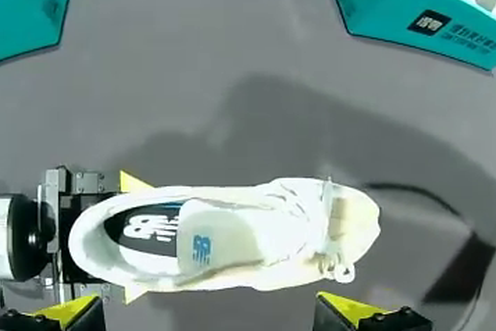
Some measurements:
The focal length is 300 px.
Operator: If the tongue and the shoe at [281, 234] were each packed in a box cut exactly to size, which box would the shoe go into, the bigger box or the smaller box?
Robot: The bigger box.
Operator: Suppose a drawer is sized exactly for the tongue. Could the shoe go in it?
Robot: No.
